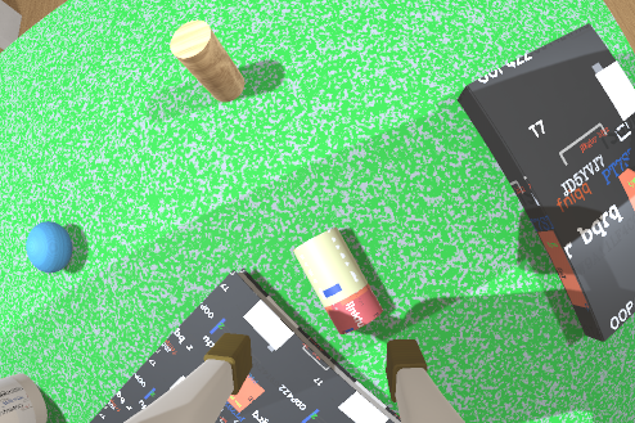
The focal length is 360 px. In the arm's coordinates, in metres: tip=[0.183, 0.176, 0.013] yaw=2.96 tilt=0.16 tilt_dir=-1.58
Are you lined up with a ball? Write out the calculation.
Ball: at (49, 247)
Spot straight below the gripper: (332, 319)
Error right in the picture ≈ -0.184 m
Error up in the picture ≈ 0.026 m
Picture right, in the arm's axes = (cos(yaw), sin(yaw)) = (cos(2.96), sin(2.96)) = (-0.984, 0.181)
Picture up, in the arm's axes = (-sin(yaw), cos(yaw)) = (-0.181, -0.984)
Move = error right * picture right + error up * picture up = -0.184 * (-0.984, 0.181) + 0.026 * (-0.181, -0.984) = (0.176, -0.059) m
Target = tip + move = (0.183, 0.176) + (0.176, -0.059) = (0.359, 0.117) m
Distance to move = sqrt(0.176^2 + (-0.059)^2) = 0.186 m
Lined up (within 0.02 m)? 0.186 >= 0.02, so no
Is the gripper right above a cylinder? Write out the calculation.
Cylinder: at (207, 61)
Spot straight below the gripper: (332, 319)
Error right in the picture ≈ -0.064 m
Error up in the picture ≈ 0.127 m
Picture right, in the arm's axes = (cos(yaw), sin(yaw)) = (cos(2.96), sin(2.96)) = (-0.984, 0.181)
Picture up, in the arm's axes = (-sin(yaw), cos(yaw)) = (-0.181, -0.984)
Move = error right * picture right + error up * picture up = -0.064 * (-0.984, 0.181) + 0.127 * (-0.181, -0.984) = (0.040, -0.137) m
Target = tip + move = (0.183, 0.176) + (0.040, -0.137) = (0.223, 0.039) m
Distance to move = sqrt(0.040^2 + (-0.137)^2) = 0.143 m
Lined up (within 0.02 m)? 0.143 >= 0.02, so no
